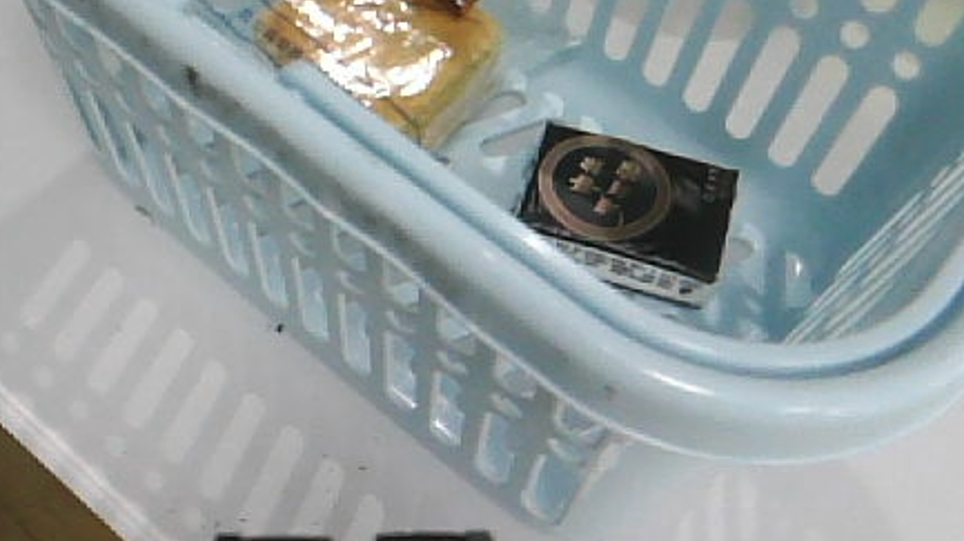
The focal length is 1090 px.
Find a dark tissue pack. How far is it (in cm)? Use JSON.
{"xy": [640, 212], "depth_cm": 39.6}
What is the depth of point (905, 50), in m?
0.352
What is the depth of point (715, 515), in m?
0.379
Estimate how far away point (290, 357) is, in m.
0.405
